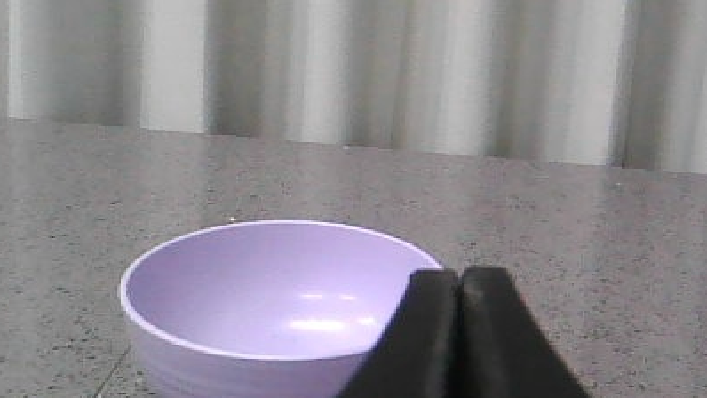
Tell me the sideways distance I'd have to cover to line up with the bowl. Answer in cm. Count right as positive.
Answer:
-9.5
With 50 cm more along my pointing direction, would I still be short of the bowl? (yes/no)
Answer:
No.
